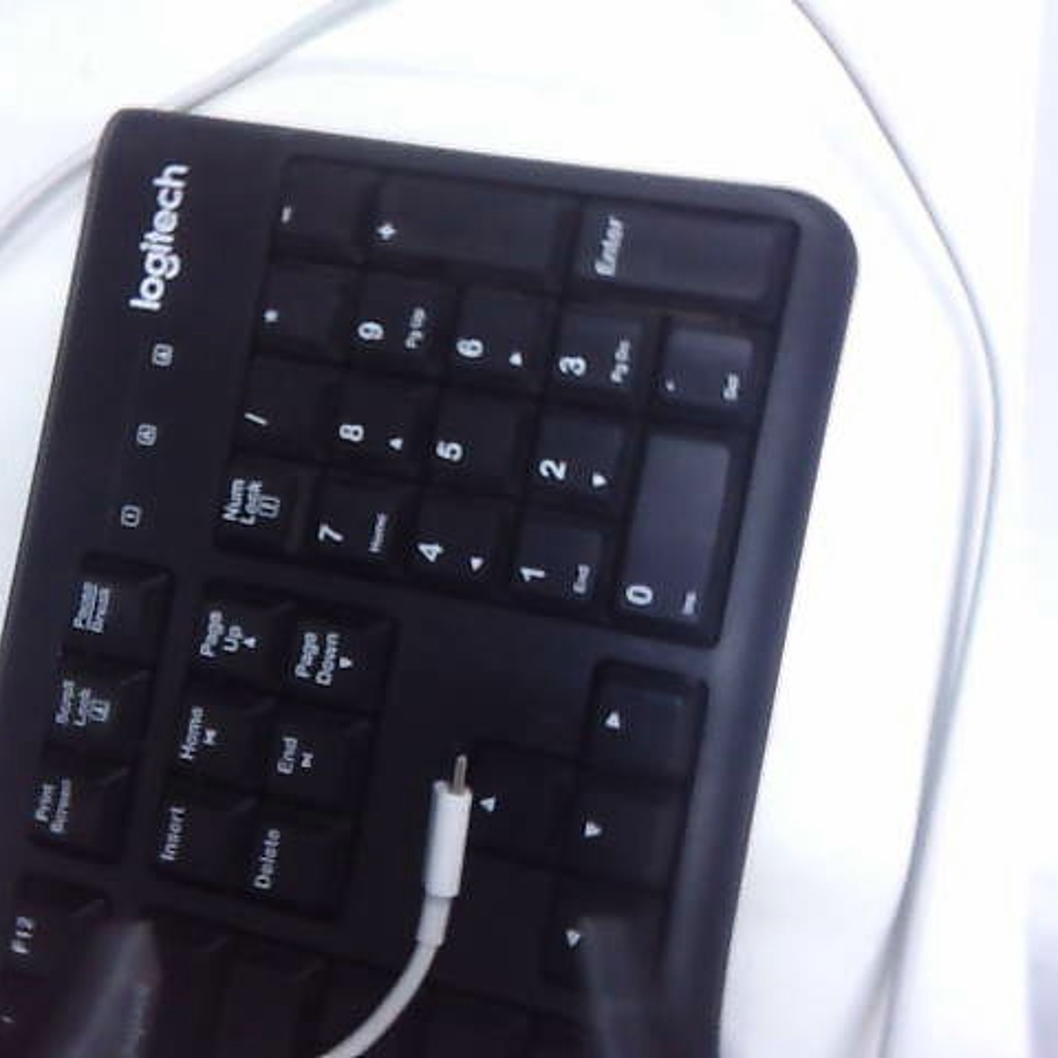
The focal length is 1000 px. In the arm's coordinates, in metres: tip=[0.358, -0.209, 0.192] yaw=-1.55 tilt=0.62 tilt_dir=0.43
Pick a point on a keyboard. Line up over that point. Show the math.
Keyboard: pixel (461, 331)
Spot straight below the gripper: (532, 777)
Offset right in the image ~ -0.013 m
Offset up in the image ~ 0.078 m
Image right, in the arm's axes = (cos(yaw), sin(yaw)) = (cos(-1.55), sin(-1.55)) = (0.021, -1.000)
Image up, in the arm's axes = (-sin(yaw), cos(yaw)) = (1.000, 0.021)
Move = offset right * image right + offset up * image up = -0.013 * (0.021, -1.000) + 0.078 * (1.000, 0.021) = (0.078, 0.015) m
Target = tip + move = (0.358, -0.209) + (0.078, 0.015) = (0.436, -0.194) m
Length of the move = sqrt(0.078**2 + 0.015**2) = 0.079 m
Lined up already (within 0.02 m)? 0.079 >= 0.02, so no
